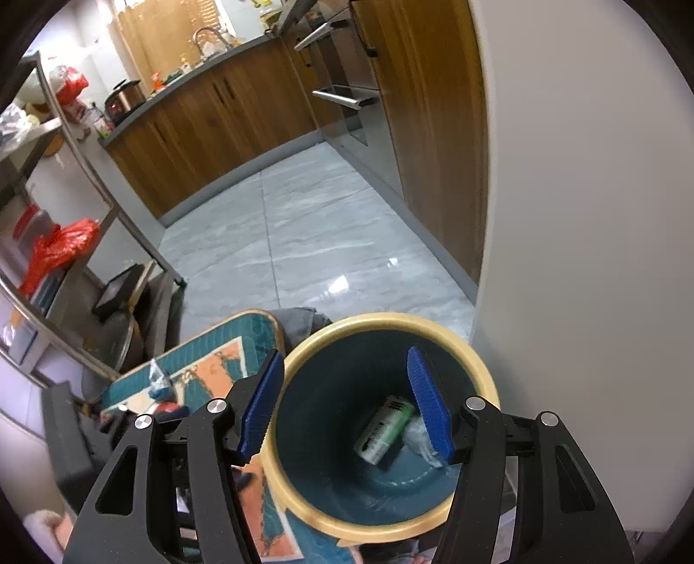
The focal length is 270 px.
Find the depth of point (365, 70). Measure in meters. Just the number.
0.446

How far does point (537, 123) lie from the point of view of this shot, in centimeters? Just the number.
9.0

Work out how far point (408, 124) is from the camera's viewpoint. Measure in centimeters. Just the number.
43.2

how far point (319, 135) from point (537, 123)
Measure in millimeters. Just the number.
1635

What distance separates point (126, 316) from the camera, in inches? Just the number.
23.4

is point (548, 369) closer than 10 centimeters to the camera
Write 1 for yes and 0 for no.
0

